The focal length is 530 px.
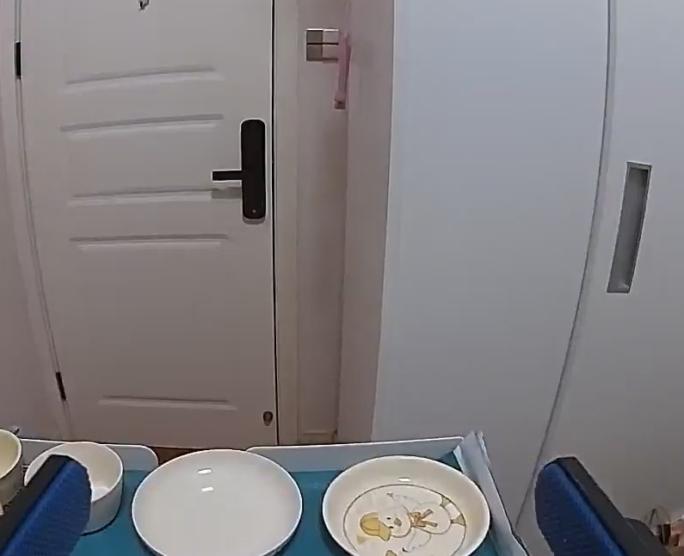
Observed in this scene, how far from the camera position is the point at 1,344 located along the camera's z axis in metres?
1.30

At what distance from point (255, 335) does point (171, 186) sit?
1.633ft

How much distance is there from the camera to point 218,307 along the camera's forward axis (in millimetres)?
1511

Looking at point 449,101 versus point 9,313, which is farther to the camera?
point 9,313

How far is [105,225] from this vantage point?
1.39 meters

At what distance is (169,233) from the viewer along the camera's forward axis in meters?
1.42

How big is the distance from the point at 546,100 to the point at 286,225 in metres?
0.89

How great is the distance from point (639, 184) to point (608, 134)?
98mm

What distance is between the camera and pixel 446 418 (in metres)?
0.85

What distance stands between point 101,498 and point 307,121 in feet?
3.59

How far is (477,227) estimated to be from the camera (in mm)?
735

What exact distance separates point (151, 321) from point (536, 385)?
1.11 m

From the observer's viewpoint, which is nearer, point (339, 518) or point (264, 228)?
point (339, 518)

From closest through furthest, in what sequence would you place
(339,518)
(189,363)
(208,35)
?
(339,518) < (208,35) < (189,363)

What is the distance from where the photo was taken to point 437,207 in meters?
0.72

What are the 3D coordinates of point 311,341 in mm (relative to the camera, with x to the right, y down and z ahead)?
(-92, 188, 1581)

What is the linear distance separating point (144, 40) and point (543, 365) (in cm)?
120.8

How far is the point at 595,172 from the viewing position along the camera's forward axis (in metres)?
0.72

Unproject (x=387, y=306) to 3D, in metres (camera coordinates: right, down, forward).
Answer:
(0.066, 0.041, 0.770)

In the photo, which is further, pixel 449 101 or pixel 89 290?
pixel 89 290

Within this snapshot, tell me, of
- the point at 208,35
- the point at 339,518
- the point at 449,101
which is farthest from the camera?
the point at 208,35

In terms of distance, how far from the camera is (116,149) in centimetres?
132.3

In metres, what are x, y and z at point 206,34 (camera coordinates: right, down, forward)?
(-0.341, -0.631, 1.243)
